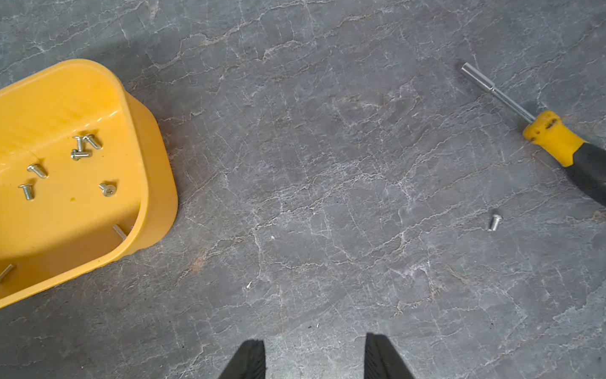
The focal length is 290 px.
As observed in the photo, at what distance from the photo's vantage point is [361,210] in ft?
0.871

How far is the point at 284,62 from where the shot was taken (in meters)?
0.295

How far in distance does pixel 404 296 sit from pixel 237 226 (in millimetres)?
167

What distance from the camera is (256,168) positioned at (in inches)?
11.23

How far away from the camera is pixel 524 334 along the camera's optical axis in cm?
23.2

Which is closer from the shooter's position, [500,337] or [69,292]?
[500,337]

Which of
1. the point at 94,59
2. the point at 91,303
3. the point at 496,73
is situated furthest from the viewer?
the point at 94,59

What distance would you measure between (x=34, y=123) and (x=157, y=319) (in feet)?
0.708

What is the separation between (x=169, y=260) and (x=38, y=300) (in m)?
0.147

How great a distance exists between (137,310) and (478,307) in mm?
321

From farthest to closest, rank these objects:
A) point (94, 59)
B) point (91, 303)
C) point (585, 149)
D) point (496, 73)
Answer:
point (94, 59) → point (91, 303) → point (496, 73) → point (585, 149)

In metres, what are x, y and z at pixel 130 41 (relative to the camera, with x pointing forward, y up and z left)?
(0.324, 0.150, 0.187)

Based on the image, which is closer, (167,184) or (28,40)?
(167,184)

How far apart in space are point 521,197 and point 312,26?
251 millimetres

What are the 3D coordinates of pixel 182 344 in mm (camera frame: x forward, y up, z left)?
(274, -138, 114)

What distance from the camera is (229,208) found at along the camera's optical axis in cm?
28.4

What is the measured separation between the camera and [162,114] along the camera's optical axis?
30.8 cm

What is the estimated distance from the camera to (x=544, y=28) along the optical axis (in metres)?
0.262

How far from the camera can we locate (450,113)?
10.43 inches

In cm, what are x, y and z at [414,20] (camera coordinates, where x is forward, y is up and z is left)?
(28.1, 15.5, -11.0)

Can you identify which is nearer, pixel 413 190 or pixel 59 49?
pixel 413 190

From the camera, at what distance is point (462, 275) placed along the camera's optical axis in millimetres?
245

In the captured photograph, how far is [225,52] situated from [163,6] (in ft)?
0.294
